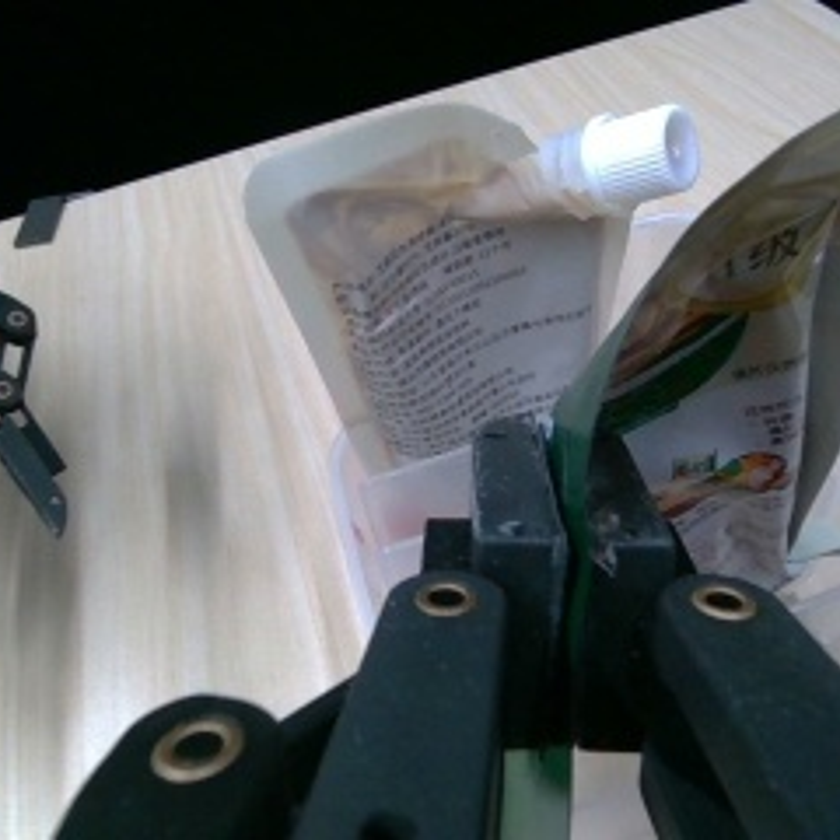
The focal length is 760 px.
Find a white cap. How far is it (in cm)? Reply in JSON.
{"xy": [638, 148], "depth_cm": 14.5}
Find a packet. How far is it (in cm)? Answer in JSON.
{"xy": [442, 229], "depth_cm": 16.5}
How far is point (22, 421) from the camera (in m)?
0.23
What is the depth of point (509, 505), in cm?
8.1
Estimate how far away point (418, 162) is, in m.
0.15
